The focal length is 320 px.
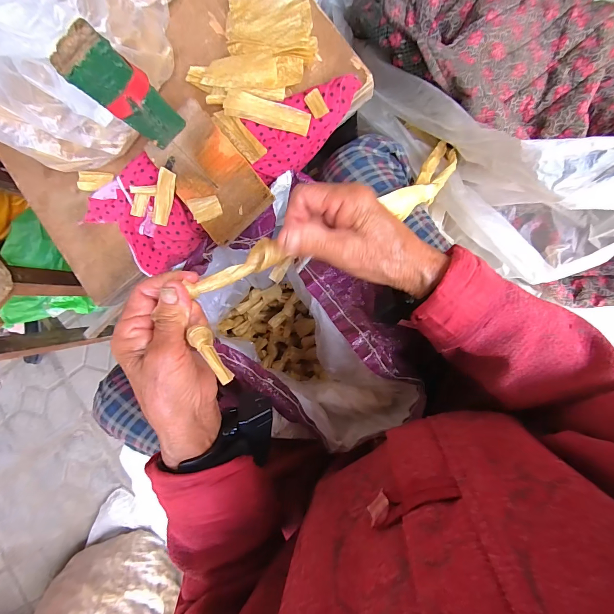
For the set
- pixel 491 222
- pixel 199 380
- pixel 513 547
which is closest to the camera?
pixel 513 547

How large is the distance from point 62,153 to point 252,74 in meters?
0.21

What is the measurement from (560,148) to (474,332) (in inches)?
9.82

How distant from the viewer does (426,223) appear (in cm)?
35.1

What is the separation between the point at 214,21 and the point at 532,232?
55.6cm

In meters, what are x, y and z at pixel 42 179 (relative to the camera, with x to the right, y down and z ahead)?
(-0.314, -0.151, 0.382)

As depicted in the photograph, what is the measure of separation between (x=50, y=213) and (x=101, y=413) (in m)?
0.25

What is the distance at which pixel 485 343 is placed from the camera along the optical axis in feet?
0.80

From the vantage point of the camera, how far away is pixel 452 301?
235 mm

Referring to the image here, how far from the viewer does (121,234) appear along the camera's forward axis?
369 millimetres

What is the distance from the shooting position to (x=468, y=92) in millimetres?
453

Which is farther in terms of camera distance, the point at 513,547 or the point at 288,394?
the point at 288,394

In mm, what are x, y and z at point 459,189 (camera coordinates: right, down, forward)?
(232, -179, 490)

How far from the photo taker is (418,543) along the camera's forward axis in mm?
168

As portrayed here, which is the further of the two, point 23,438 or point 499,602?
point 23,438

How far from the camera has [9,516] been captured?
38.14 inches

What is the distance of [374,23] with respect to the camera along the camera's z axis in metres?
0.50

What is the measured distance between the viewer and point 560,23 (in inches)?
21.92

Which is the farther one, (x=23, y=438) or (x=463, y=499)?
(x=23, y=438)

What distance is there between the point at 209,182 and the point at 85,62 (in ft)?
0.41

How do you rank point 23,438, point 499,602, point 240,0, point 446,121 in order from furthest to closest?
1. point 23,438
2. point 446,121
3. point 240,0
4. point 499,602

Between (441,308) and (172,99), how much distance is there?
0.36 m

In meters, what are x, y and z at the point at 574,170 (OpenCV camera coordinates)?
(0.287, -0.146, 0.345)
